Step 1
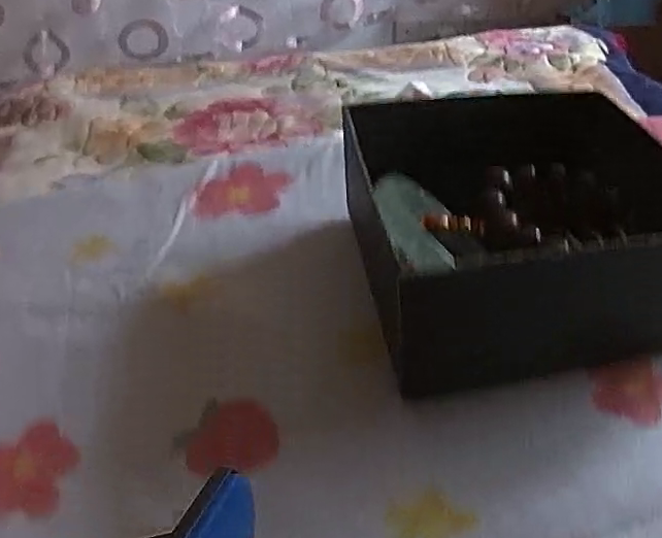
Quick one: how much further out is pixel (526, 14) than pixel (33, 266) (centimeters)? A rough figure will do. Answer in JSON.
{"estimate_cm": 172}
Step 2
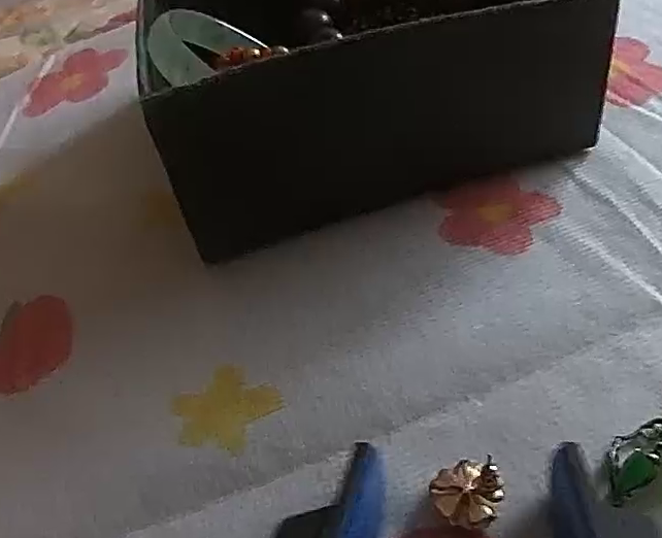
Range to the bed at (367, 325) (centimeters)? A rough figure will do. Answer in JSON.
{"estimate_cm": 15}
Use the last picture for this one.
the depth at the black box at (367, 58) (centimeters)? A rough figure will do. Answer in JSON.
{"estimate_cm": 14}
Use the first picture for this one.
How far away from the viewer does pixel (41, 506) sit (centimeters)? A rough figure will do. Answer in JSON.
{"estimate_cm": 19}
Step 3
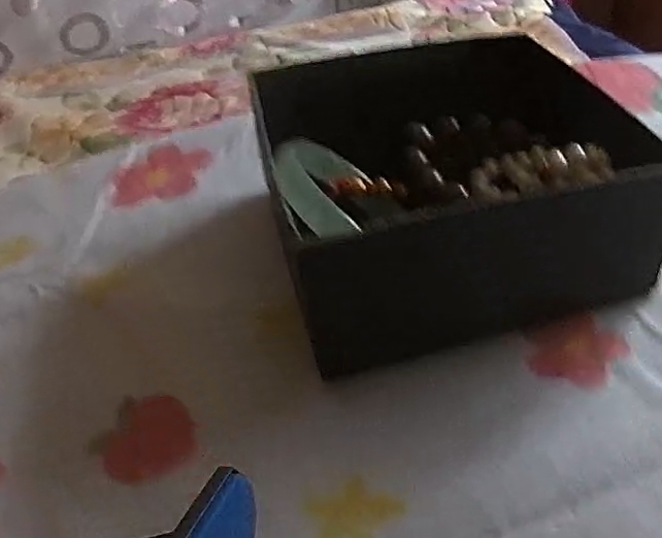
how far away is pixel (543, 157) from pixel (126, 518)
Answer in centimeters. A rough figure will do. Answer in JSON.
{"estimate_cm": 19}
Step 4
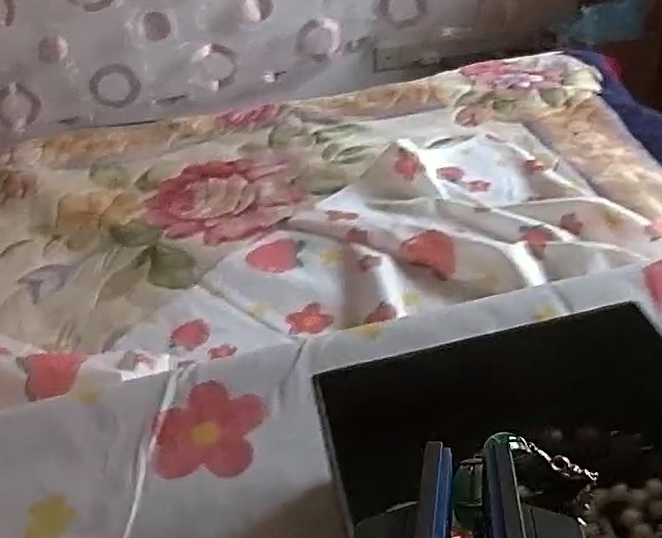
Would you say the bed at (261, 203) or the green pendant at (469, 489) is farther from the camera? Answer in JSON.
{"estimate": "bed"}
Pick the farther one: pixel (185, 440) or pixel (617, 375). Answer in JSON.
{"estimate": "pixel (185, 440)"}
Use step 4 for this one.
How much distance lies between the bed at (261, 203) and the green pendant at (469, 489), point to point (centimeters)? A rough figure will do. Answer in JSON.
{"estimate_cm": 88}
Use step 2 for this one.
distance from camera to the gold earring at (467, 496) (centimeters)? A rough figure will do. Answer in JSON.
{"estimate_cm": 12}
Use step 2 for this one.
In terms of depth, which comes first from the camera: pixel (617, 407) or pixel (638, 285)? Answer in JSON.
{"estimate": "pixel (617, 407)"}
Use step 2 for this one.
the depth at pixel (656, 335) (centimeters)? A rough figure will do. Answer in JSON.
{"estimate_cm": 14}
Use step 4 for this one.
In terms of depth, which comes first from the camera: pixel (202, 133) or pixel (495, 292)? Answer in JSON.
{"estimate": "pixel (495, 292)"}
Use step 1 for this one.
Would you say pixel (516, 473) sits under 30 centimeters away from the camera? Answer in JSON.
{"estimate": true}
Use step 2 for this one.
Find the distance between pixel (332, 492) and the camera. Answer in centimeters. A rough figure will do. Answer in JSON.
{"estimate_cm": 13}
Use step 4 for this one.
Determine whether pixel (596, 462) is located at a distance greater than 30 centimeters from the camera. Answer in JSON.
{"estimate": false}
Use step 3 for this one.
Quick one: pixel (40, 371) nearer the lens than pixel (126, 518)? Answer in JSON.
{"estimate": false}
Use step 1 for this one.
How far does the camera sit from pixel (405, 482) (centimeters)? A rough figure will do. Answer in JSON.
{"estimate_cm": 19}
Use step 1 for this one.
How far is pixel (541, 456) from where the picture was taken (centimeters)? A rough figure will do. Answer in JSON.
{"estimate_cm": 19}
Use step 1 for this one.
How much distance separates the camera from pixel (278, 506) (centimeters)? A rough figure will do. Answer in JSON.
{"estimate_cm": 18}
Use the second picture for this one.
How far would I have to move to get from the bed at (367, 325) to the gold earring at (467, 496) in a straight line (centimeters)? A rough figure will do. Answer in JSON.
{"estimate_cm": 5}
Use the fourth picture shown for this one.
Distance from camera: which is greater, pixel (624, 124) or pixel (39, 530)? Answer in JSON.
{"estimate": "pixel (624, 124)"}
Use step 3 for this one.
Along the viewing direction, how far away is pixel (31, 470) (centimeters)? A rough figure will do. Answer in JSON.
{"estimate_cm": 19}
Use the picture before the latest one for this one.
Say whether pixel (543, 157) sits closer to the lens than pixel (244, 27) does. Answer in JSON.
{"estimate": true}
